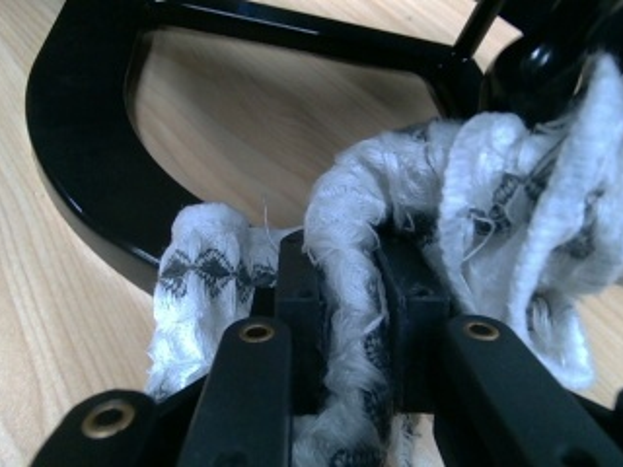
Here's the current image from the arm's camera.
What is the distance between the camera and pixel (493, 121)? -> ~0.094 m
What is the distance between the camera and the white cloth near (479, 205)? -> ~0.094 m
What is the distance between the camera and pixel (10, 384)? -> ~0.120 m
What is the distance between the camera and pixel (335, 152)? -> ~0.225 m
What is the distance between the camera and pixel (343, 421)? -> ~0.073 m
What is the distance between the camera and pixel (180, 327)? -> ~0.085 m
